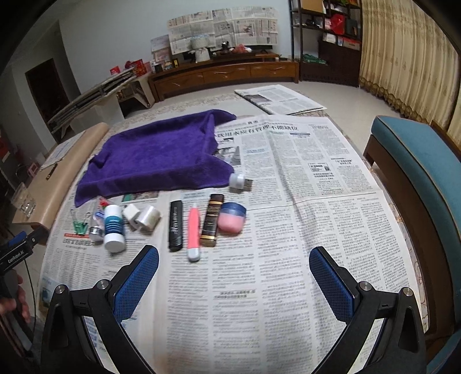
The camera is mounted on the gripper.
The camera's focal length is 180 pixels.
If the photo were flipped vertically, which side would the purple towel located at (155, 155) be on, right or left? Format: JSON
Answer: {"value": "left"}
To push the purple towel located at (155, 155) off the farther of the photo's left and right edges, which side of it do I poke, right or left? Format: JSON
Answer: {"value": "left"}
